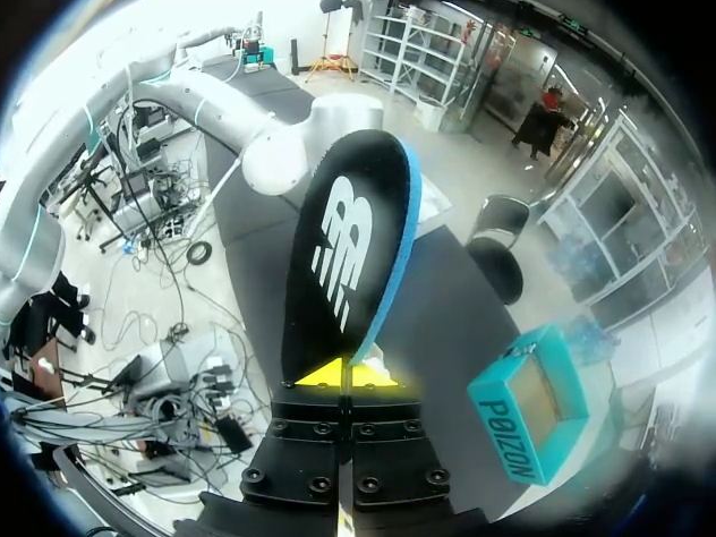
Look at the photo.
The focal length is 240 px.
(1) What's the z-distance of the spot at x=391, y=444 from the camera?
A) 9.3 cm
B) 6.2 cm
Solution: B
(2) Tell me which of the spot at x=220, y=312 and the spot at x=293, y=224 is more distant from the lens.
A) the spot at x=220, y=312
B) the spot at x=293, y=224
Solution: A
(3) Compute the depth of the spot at x=531, y=212 in camera coordinates.
A) 372.3 cm
B) 230.4 cm
Solution: B
